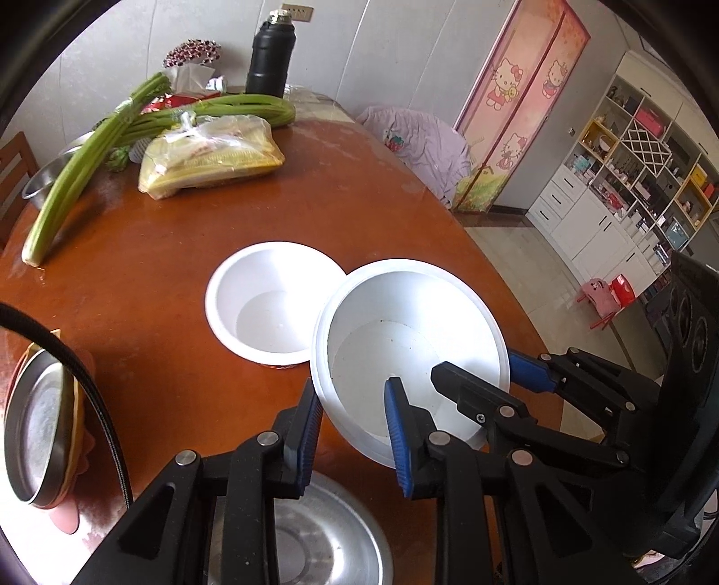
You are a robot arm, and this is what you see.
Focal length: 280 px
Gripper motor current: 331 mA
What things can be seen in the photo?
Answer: There are white bowls, metal bowls, long green vegetables, a plastic bag, a black bottle, a table, shelves, a pink decorated door and black gripper parts.
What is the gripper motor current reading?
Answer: 331 mA
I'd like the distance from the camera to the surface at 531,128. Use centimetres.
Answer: 137.0cm
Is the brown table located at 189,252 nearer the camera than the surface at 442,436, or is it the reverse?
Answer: The surface at 442,436
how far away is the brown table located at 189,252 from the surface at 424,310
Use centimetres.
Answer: 24.8cm
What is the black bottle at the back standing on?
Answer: The table
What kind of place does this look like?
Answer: A room in a home
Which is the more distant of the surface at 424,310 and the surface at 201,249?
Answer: The surface at 201,249
